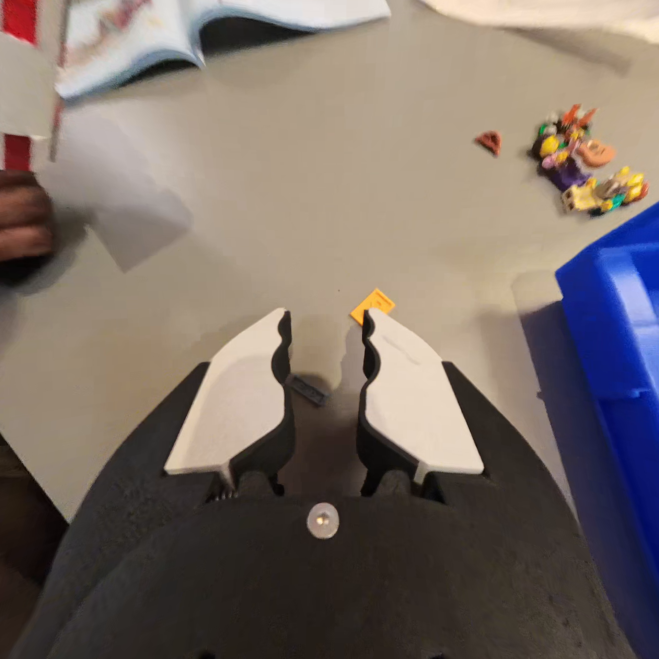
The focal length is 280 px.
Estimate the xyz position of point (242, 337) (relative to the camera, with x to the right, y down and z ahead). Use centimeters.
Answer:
(-3.3, 0.3, 10.6)

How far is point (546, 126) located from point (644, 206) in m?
0.08

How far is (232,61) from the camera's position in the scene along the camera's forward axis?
247 mm

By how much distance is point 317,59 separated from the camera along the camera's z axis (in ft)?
0.79

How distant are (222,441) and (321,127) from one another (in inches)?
9.54

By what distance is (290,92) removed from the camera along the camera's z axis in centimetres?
23.2

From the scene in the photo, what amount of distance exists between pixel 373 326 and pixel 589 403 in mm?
138

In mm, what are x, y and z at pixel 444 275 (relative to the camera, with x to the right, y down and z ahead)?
(74, -35, 179)

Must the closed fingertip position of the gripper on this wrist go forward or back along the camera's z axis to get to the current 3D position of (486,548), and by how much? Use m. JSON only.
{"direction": "back", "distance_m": 0.098}

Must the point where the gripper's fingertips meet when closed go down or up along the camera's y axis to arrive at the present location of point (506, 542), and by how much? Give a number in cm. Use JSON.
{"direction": "down", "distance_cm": 4.7}

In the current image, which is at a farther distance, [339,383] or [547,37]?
[547,37]

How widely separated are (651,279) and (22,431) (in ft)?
1.23

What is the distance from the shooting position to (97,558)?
0.05 metres

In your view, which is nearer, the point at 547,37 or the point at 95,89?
the point at 547,37

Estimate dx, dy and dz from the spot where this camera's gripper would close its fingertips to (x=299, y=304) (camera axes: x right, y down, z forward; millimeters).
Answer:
(-19, -8, 37)

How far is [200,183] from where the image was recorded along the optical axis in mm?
214

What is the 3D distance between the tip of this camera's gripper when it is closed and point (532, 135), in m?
0.21

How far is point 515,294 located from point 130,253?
0.868ft

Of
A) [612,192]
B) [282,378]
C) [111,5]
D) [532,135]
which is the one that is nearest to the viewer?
[282,378]

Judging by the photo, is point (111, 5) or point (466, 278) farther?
point (111, 5)

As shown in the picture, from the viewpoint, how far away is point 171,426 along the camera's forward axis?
0.235ft

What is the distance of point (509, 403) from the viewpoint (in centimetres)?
15.5

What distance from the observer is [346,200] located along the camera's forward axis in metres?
0.20

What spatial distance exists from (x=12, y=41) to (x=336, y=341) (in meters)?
0.17

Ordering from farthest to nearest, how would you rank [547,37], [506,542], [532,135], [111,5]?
[111,5], [547,37], [532,135], [506,542]

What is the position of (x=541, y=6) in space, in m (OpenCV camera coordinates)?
(0.165, -0.251, 0.215)

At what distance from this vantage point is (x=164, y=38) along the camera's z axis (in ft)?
0.77
